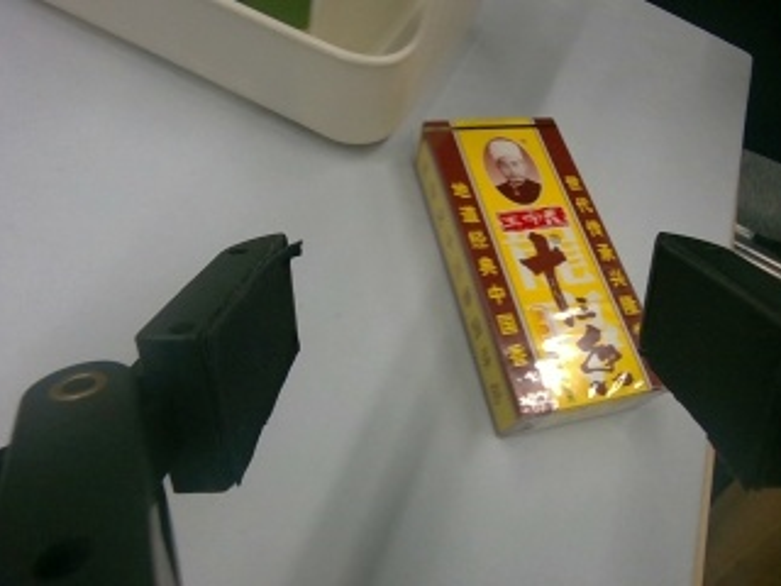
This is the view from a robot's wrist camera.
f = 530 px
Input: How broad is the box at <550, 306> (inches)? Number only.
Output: 2.4
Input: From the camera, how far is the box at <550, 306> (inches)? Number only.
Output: 7.1
